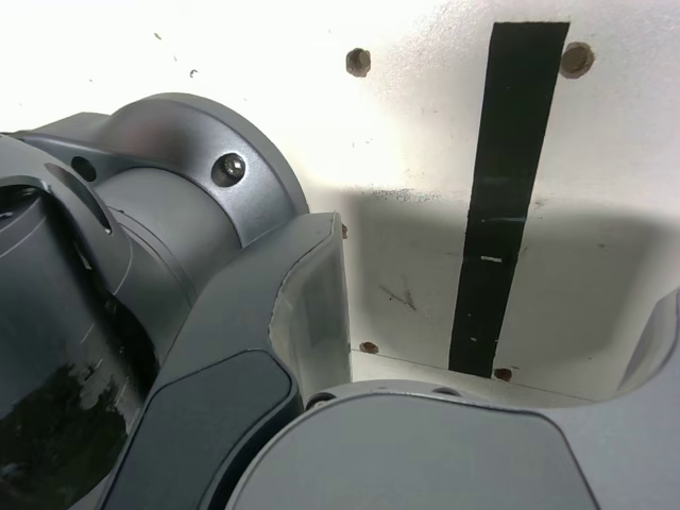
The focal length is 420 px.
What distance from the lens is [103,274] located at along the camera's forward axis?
107 mm

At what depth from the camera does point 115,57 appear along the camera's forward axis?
0.164 metres

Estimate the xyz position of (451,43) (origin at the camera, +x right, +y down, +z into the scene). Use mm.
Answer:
(34, -64, 124)

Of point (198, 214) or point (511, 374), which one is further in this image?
point (511, 374)

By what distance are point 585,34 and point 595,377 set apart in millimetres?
137

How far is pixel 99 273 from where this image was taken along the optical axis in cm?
10.6

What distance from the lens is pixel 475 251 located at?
0.528ft

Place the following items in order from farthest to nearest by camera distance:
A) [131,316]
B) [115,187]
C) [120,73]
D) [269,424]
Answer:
[120,73] > [115,187] > [131,316] > [269,424]

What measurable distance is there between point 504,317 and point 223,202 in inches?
4.88

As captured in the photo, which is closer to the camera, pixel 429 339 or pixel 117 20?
pixel 117 20

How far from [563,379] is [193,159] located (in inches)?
7.14

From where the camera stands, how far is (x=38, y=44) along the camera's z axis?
17.2 cm

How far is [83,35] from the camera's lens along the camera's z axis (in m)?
0.163

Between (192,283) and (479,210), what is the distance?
0.345ft

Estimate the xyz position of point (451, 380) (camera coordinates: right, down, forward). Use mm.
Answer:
(57, 63, 207)

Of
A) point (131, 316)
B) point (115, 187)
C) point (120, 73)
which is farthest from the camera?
point (120, 73)

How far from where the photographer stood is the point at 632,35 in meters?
0.110

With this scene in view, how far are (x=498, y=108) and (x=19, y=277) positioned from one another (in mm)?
136

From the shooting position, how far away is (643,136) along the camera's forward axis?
0.122 metres

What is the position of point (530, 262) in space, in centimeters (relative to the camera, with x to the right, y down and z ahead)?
(7.4, 0.3, 15.7)

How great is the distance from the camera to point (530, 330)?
17.4 cm

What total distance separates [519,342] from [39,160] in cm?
18.1

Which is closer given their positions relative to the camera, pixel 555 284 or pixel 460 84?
pixel 460 84
